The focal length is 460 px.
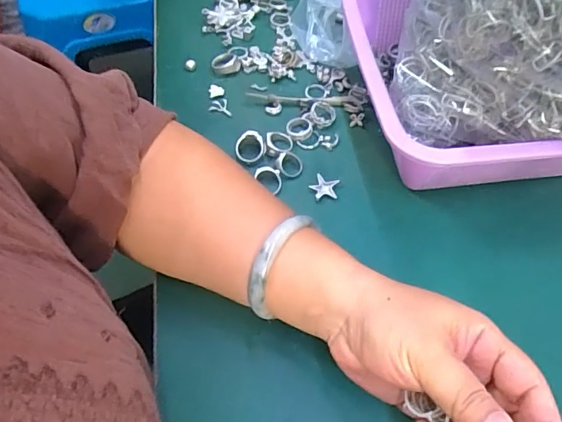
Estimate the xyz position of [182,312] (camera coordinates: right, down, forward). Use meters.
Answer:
(-0.066, 0.068, 0.324)

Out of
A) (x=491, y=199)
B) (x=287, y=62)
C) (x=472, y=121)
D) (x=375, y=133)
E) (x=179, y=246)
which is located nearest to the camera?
(x=179, y=246)

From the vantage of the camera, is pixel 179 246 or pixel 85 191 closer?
pixel 85 191

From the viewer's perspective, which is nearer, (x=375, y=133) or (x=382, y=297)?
(x=382, y=297)

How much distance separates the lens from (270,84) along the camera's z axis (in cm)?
44.2

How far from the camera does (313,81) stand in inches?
17.61

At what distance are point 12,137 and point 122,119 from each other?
6.5 centimetres

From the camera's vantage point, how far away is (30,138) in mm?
231

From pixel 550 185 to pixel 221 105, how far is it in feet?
0.988

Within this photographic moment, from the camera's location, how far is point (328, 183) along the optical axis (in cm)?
37.8

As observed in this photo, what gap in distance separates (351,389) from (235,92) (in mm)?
278

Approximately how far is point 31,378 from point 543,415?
0.723 ft

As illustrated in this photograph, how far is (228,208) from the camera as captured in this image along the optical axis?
28.5cm

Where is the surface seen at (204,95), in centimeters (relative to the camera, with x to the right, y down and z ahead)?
(-7.0, -10.9, 43.5)

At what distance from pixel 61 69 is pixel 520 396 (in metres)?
0.299

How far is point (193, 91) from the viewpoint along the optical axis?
1.441ft

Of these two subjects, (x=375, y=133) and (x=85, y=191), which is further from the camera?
(x=375, y=133)

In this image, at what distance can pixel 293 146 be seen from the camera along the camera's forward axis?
1.315 feet

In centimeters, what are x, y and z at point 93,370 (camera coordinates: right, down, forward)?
(-8.1, 6.9, 21.3)

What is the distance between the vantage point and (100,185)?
0.268 m

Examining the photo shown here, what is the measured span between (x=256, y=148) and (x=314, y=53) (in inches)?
5.36

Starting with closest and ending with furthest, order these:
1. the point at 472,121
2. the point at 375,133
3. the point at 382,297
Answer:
1. the point at 382,297
2. the point at 472,121
3. the point at 375,133

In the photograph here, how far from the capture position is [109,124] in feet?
0.880
